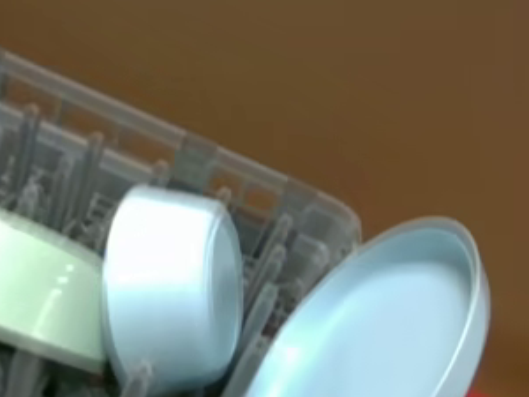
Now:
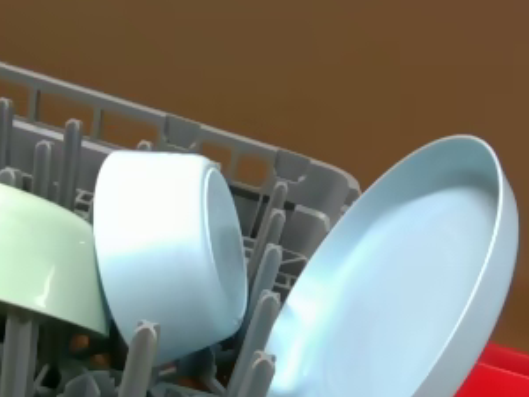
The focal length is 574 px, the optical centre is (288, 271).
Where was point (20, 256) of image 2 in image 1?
[36, 293]
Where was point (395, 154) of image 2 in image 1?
[401, 190]
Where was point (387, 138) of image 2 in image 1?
[394, 174]
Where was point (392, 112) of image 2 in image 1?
[402, 150]
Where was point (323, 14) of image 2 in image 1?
[347, 51]
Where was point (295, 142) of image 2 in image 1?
[306, 167]
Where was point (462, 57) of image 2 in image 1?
[476, 107]
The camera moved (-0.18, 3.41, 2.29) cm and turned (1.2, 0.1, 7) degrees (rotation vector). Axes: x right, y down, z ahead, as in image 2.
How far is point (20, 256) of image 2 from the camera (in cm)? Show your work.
Same point in image 1: (36, 293)
Lens distortion: small
With the camera's turn undone = (36, 293) rotated by (-1.2, -0.1, -7) degrees = (40, 336)
Shift in y = 336 - 256 = 80 px
Pixels from centre = 336 - 271 = 65 px
Depth = (focal length × move down - pixels from centre × move ahead) / shift = (574 × 3.41 - 65 × 2.29) / 80 = (1957.34 - 148.85) / 80 = 1808.49 / 80 = 22.6 cm
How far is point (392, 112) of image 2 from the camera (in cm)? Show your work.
Same point in image 1: (402, 150)
Lens distortion: small
With the camera's turn undone = (402, 150) rotated by (-1.2, -0.1, -7) degrees = (386, 150)
Shift in y = 150 - 112 = 38 px
Pixels from centre = 150 - 271 = -121 px
Depth = (focal length × move down - pixels from centre × move ahead) / shift = (574 × 3.41 - (-121) × 2.29) / 38 = (1957.34 - (-277.09)) / 38 = 2234.43 / 38 = 58.8 cm
